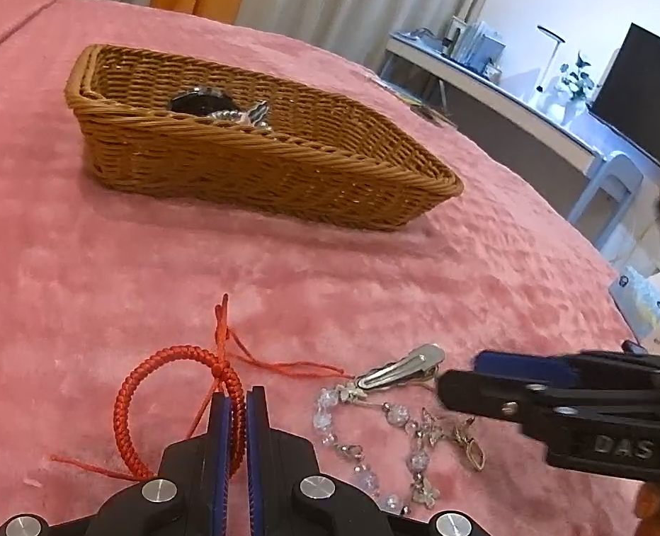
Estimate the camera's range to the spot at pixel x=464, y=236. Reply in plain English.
The distance from the camera to the spot at pixel x=464, y=236 is 415 millimeters.
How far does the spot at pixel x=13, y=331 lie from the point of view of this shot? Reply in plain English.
Looking through the camera, the spot at pixel x=13, y=331 is about 130 millimeters away.
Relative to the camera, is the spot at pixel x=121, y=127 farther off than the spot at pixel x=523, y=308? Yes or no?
No.
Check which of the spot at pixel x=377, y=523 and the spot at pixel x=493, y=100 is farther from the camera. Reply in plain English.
As for the spot at pixel x=377, y=523 and the spot at pixel x=493, y=100, the farther away is the spot at pixel x=493, y=100.
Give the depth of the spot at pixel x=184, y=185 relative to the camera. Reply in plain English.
Along the camera's viewing axis, the spot at pixel x=184, y=185 is 253 millimeters out.
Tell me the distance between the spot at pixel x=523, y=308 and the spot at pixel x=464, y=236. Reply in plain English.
The spot at pixel x=523, y=308 and the spot at pixel x=464, y=236 sit about 97 millimeters from each other.
